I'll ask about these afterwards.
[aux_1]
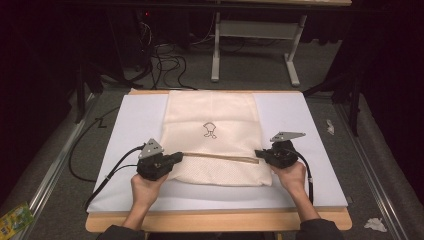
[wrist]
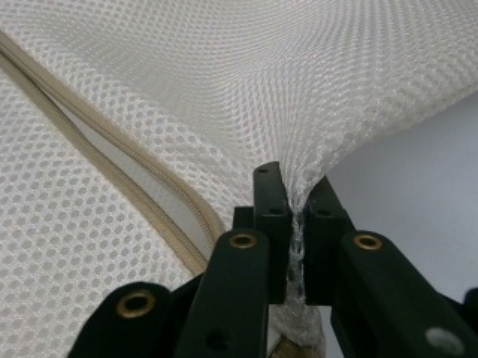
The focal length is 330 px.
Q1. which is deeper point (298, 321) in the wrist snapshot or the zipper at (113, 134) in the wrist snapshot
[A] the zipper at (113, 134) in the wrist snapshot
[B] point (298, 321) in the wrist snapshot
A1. [A]

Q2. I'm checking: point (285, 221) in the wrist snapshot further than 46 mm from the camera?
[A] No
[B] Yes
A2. [B]

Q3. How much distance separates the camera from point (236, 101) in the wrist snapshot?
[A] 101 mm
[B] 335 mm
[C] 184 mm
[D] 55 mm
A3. [C]

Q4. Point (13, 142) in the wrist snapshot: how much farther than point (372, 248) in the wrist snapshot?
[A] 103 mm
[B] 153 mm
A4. [A]

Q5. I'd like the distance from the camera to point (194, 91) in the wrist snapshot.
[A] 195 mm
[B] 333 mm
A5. [A]

